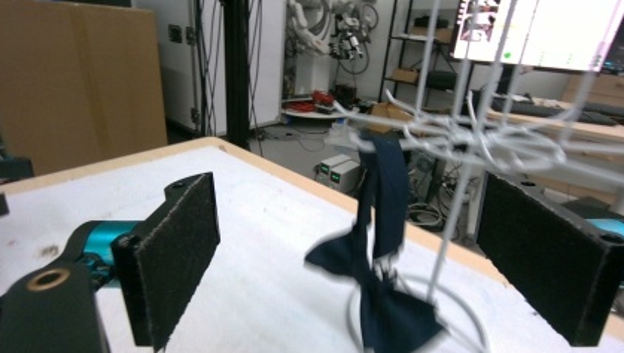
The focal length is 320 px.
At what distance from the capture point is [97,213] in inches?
17.70

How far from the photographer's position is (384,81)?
342.8 centimetres

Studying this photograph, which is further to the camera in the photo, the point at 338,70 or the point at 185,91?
the point at 338,70

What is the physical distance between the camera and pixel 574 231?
67 mm

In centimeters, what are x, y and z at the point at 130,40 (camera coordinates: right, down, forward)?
(-97.3, -72.7, 172.4)

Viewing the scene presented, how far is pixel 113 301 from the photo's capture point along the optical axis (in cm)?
31.7

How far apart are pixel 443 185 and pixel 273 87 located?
1.608 metres

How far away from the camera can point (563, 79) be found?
2.176 metres

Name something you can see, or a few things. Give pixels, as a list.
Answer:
- tie (377, 250)

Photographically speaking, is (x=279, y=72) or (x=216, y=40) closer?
(x=216, y=40)

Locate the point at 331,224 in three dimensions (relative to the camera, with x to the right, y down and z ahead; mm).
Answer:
(29, 70, 476)

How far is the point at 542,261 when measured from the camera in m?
0.076

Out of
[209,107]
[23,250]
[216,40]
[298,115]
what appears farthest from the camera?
[298,115]

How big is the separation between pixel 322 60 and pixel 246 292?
3.105 metres

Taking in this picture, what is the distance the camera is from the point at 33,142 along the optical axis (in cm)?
152.3

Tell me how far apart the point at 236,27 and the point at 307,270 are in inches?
47.74

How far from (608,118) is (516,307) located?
1.384 meters

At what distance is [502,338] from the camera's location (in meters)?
0.318
